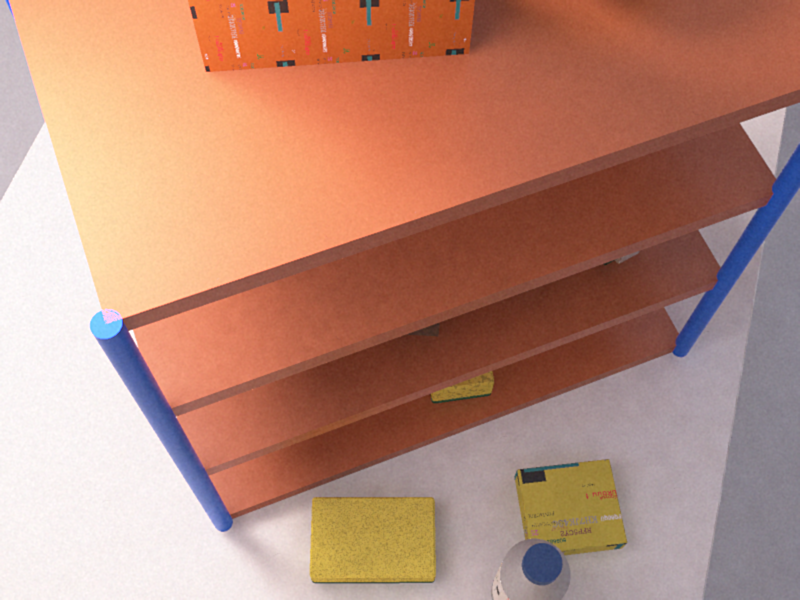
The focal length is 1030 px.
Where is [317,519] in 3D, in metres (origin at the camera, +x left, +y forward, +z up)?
(0.073, 0.907, -0.194)

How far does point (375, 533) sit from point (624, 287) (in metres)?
0.304

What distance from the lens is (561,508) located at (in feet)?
3.006

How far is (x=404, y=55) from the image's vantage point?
0.618 m

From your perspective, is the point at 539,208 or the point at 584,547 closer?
the point at 539,208

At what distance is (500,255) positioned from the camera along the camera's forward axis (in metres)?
0.721

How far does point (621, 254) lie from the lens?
2.414 ft

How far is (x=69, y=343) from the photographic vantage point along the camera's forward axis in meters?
1.008

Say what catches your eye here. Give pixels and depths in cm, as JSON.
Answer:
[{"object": "box", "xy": [571, 506], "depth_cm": 91.7}, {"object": "sponge", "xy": [373, 540], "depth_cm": 90.0}]

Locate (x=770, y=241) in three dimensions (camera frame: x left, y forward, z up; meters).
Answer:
(-0.726, 2.011, 0.115)

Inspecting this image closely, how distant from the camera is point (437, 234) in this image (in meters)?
0.728

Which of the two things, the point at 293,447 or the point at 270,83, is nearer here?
the point at 270,83

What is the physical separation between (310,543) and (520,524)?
0.192 m

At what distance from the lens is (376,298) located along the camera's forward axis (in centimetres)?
70.6

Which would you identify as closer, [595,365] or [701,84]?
[701,84]

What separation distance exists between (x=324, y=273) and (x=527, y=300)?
0.715ft

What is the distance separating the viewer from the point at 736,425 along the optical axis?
6.052 ft

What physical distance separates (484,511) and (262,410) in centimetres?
24.8
